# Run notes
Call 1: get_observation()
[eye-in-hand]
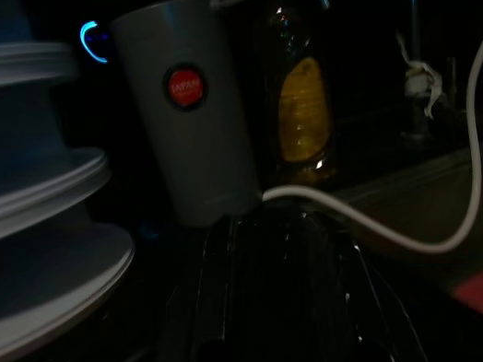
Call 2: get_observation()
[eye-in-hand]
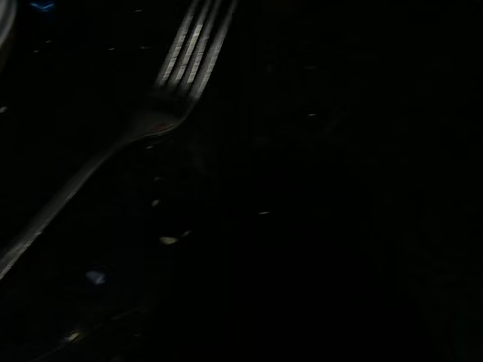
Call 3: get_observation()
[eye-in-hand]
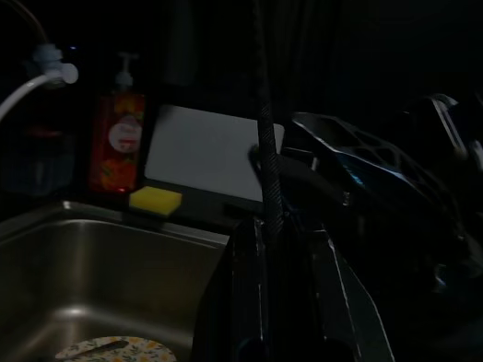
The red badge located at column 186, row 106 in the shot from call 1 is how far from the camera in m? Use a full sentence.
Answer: Measured from the camera, the red badge located at column 186, row 106 in the shot from call 1 is 0.389 meters away.
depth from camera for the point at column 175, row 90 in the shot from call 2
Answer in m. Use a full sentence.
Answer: The point at column 175, row 90 in the shot from call 2 is at a depth of 0.149 meters.
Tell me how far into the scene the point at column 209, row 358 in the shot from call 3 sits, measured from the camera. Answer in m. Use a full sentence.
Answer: In camera coordinates, the point at column 209, row 358 in the shot from call 3 has a depth of 0.064 meters.
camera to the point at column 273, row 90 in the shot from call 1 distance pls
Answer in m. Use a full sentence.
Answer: Looking through the camera, the point at column 273, row 90 in the shot from call 1 is about 0.502 meters away.
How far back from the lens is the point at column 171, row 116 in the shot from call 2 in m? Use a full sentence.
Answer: The estimated depth of the point at column 171, row 116 in the shot from call 2 from the camera is 0.141 meters.
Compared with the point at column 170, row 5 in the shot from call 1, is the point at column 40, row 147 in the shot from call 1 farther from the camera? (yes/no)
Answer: Yes
